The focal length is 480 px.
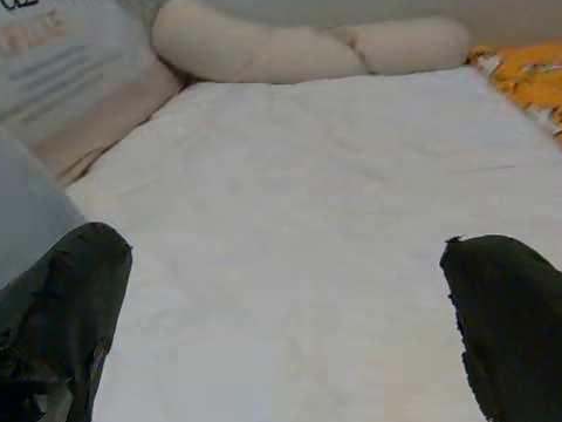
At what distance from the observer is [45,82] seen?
2.325 feet

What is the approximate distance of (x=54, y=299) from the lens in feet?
0.225

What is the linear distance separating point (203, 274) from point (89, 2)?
2.092 ft

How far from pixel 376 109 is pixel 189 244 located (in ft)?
1.590

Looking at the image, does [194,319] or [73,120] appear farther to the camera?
[73,120]

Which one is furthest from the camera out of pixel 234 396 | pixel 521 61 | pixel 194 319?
pixel 521 61

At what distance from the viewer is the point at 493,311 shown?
0.086 meters

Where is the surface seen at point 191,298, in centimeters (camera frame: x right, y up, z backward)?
(-8.4, -8.1, -43.9)

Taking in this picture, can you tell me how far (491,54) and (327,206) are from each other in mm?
683

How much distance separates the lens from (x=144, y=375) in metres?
0.360

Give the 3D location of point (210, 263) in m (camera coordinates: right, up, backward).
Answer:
(-0.074, -0.054, -0.488)

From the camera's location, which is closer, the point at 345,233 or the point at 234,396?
the point at 234,396

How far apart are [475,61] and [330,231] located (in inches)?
28.07

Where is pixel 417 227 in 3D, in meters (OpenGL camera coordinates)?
(0.145, -0.019, -0.525)

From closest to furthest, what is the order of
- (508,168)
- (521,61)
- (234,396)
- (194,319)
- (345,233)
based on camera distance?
(234,396), (194,319), (345,233), (508,168), (521,61)

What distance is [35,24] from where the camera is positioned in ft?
2.314

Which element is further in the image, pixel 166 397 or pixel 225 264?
pixel 225 264

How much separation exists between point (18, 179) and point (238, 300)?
0.247 metres

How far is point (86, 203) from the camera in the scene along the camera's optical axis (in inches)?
24.68

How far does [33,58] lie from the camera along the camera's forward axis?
69.2 centimetres

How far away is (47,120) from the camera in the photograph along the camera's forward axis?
2.311 feet

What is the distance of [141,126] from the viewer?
887 mm

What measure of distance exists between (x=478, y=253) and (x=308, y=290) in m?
0.354
